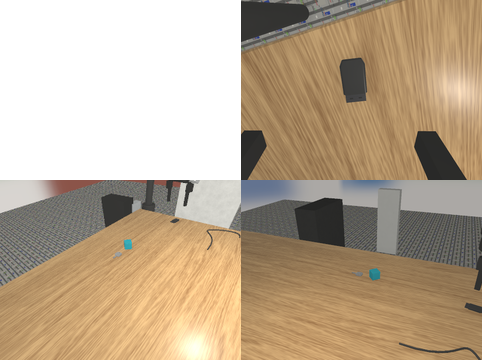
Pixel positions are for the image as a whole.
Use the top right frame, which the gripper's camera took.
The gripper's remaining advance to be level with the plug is nine centimetres.
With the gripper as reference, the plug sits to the right.
